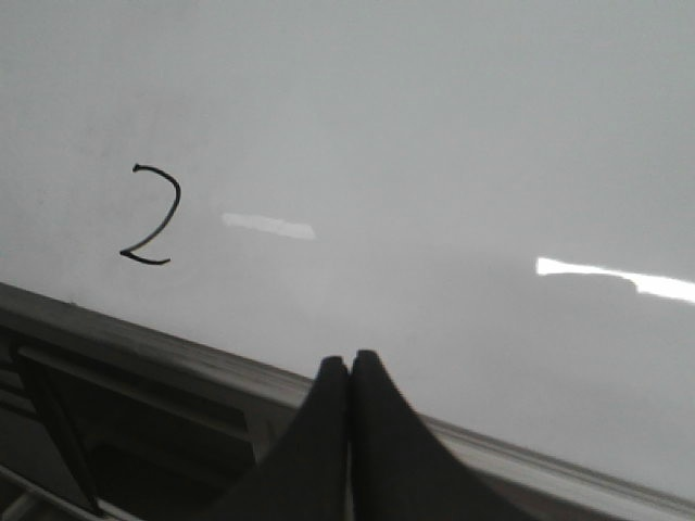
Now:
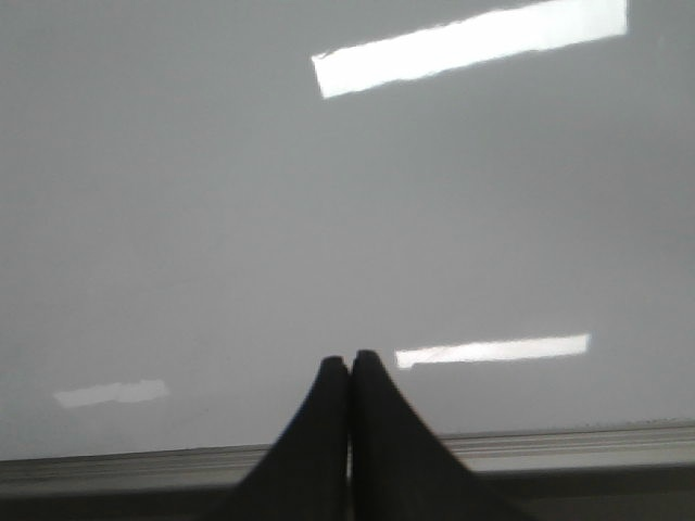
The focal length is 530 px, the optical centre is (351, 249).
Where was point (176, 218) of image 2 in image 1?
[424, 182]
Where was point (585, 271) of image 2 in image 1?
out of view
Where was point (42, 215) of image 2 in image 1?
[292, 142]
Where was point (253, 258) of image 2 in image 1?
[498, 250]
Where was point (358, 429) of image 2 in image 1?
on the gripper
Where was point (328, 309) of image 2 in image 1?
[571, 331]
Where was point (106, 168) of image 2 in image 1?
[362, 108]
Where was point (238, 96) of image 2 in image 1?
[528, 54]
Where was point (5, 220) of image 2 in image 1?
[257, 138]
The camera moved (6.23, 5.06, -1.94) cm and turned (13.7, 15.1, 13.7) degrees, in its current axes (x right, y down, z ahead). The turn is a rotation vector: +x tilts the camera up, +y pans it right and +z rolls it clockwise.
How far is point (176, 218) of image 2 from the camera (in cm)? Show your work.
Match in image 1: (424, 182)
Lens distortion: small
Without the rotation = (424, 182) rotated by (-13.7, -15.1, -13.7) degrees = (281, 310)
Parallax in x = 281 - 176 = 105 px
Pixels from centre = 281 - 351 = -70 px
Depth = (focal length * move right - pixels from centre * move ahead) / parallax = (530 * 6.23 - (-70) * (-1.94)) / 105 = (3301.9 - 135.8) / 105 = 3166.1 / 105 = 30.2 cm
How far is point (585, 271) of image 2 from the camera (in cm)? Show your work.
Match in image 1: out of view, so can't triangulate
Depth: about 25.9 cm
